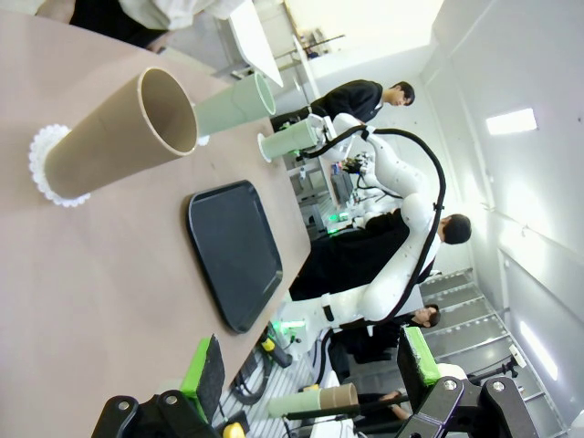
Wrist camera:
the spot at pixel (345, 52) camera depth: 3.67 m
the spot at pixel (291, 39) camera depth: 3.80 m
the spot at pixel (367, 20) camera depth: 3.92 m
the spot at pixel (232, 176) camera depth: 0.74 m
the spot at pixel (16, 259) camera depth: 0.23 m
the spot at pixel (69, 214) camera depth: 0.31 m
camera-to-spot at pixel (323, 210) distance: 2.72 m
